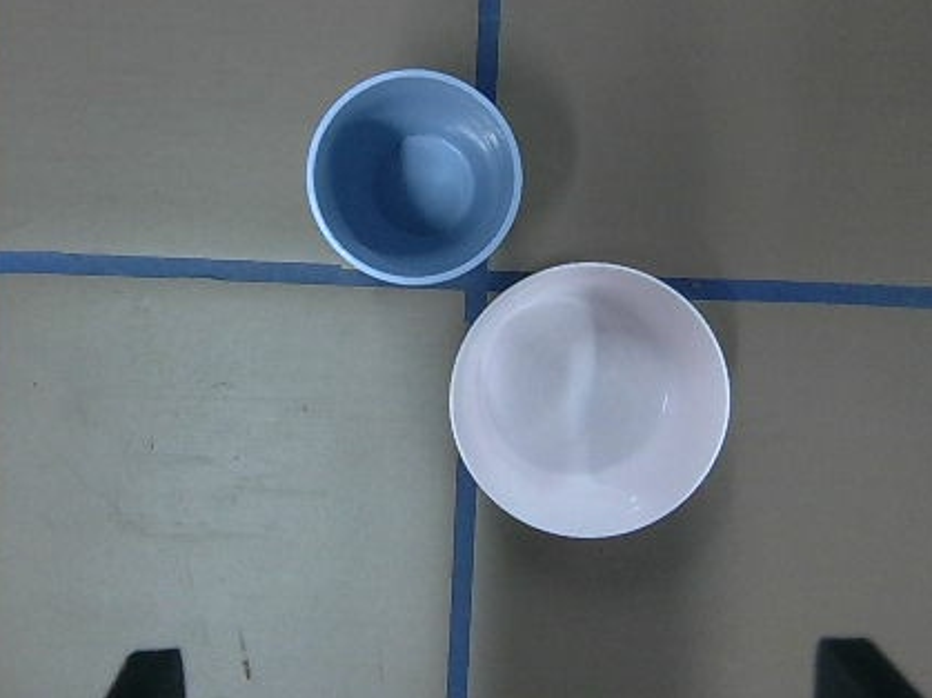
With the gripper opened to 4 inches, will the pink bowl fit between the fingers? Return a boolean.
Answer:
false
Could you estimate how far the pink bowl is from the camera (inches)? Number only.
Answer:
19.0
